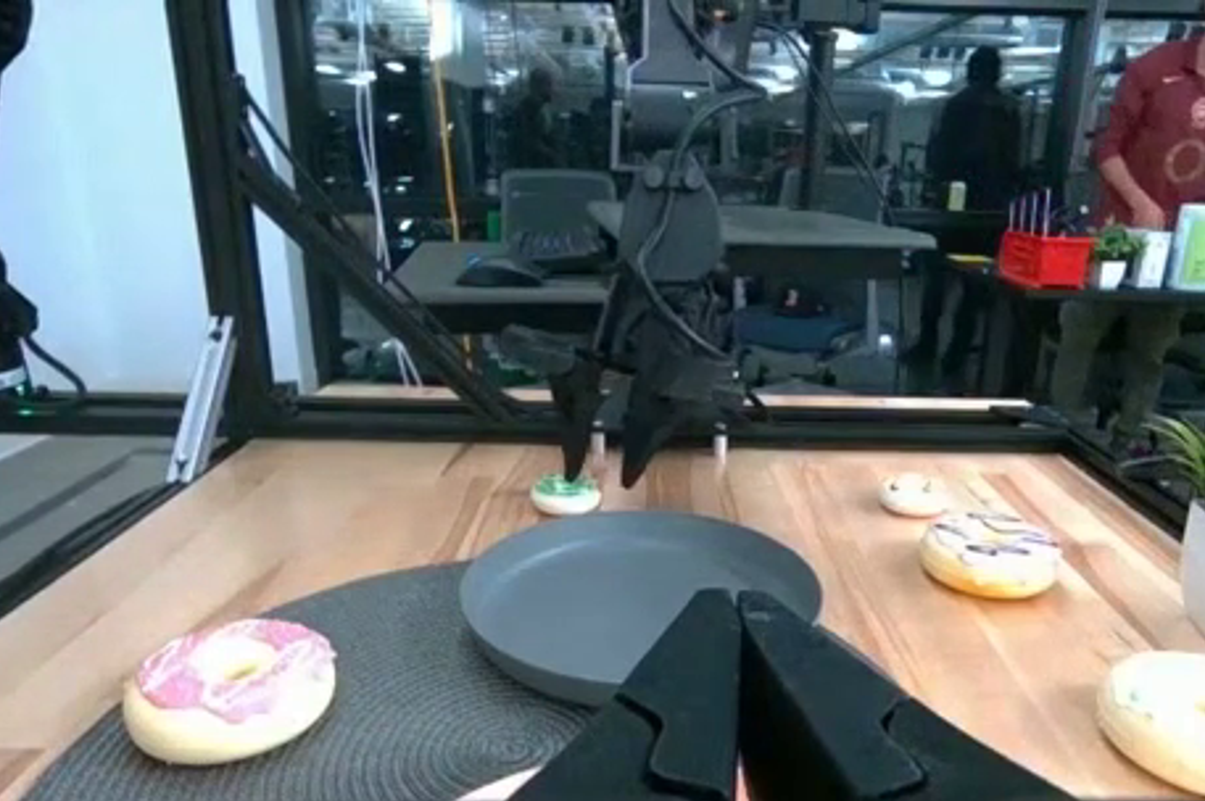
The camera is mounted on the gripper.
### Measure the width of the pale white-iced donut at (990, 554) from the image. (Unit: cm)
7.8 cm.

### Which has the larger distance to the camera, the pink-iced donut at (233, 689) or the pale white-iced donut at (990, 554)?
The pale white-iced donut.

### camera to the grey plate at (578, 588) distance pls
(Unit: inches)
19.4 in.

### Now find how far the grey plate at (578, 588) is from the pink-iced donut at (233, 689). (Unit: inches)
7.6 in.

